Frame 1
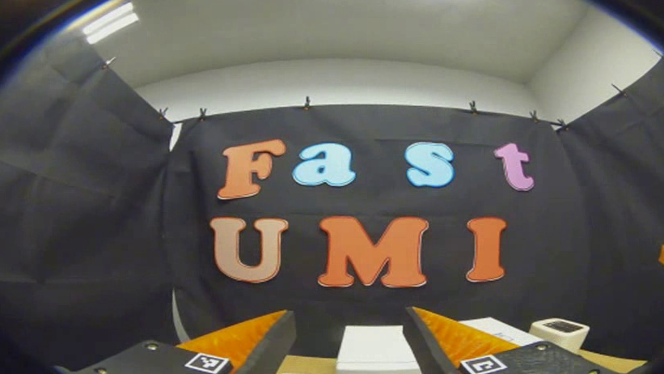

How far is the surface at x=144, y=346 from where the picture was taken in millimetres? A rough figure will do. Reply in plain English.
Roughly 59 millimeters.
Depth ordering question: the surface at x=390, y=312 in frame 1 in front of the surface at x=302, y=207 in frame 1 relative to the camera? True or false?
True.
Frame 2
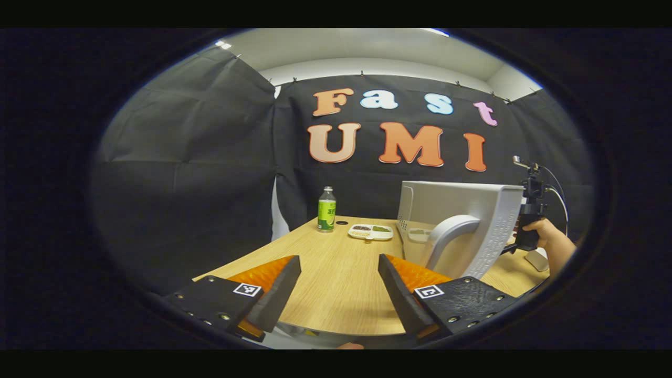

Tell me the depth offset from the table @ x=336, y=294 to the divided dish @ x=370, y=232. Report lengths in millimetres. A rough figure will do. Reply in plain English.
The divided dish @ x=370, y=232 is 348 millimeters farther back.
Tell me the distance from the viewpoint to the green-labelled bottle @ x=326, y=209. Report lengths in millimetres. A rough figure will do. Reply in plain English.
577 millimeters from the camera.
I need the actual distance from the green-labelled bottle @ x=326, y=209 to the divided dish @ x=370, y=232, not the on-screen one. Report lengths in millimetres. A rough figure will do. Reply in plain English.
Roughly 189 millimeters.
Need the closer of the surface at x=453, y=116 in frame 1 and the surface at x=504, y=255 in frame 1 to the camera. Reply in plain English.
The surface at x=504, y=255 in frame 1 is closest.
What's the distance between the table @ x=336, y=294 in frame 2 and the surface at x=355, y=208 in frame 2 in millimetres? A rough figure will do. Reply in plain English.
Around 788 millimeters, point to point.
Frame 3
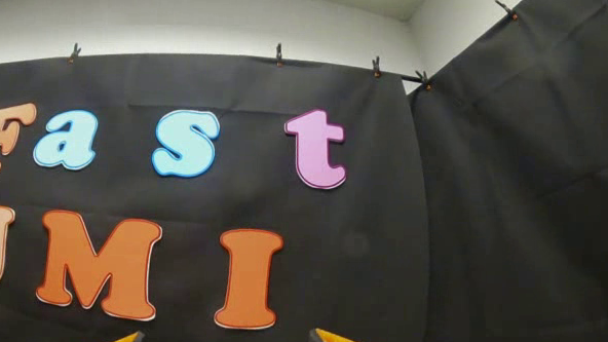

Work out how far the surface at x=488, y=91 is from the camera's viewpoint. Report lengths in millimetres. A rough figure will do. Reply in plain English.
903 millimeters from the camera.
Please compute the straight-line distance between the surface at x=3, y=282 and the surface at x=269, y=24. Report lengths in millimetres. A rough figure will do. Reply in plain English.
Close to 2182 millimeters.
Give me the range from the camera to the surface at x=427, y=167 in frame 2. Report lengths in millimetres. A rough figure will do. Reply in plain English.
Approximately 868 millimeters.
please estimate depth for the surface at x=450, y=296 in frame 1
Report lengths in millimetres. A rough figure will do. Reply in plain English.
Its depth is about 659 millimeters.
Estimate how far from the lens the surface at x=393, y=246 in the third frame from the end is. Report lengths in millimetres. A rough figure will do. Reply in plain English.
About 758 millimeters from the camera.
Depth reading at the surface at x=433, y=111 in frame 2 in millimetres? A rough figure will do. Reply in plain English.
Roughly 856 millimeters.
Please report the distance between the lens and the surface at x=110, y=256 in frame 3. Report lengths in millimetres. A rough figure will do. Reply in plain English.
Roughly 696 millimeters from the viewpoint.
